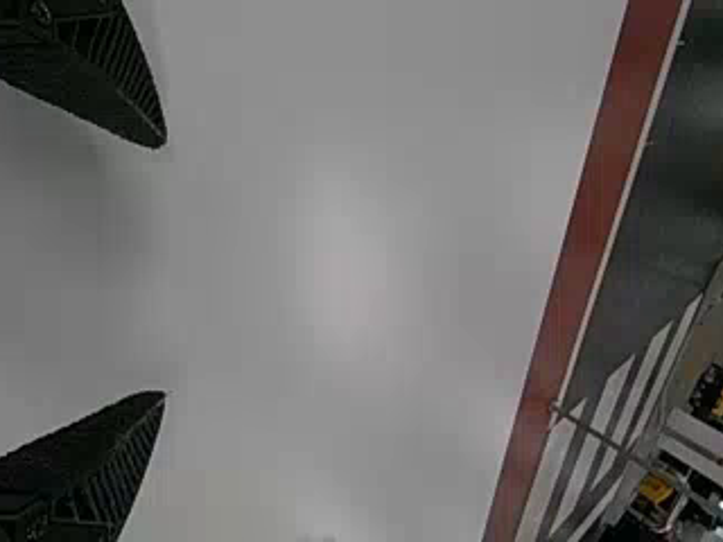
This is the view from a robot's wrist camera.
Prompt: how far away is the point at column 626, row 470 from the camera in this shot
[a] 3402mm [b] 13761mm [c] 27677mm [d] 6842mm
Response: [d] 6842mm

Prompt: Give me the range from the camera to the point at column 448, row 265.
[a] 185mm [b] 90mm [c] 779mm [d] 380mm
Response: [d] 380mm

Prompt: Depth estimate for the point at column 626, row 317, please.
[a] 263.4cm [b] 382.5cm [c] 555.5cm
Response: [b] 382.5cm

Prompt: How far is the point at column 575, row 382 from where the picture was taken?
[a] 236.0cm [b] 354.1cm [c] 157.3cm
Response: [b] 354.1cm

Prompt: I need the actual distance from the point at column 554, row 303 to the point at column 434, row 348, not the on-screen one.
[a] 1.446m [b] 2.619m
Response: [b] 2.619m

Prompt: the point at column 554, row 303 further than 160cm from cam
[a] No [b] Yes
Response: [b] Yes

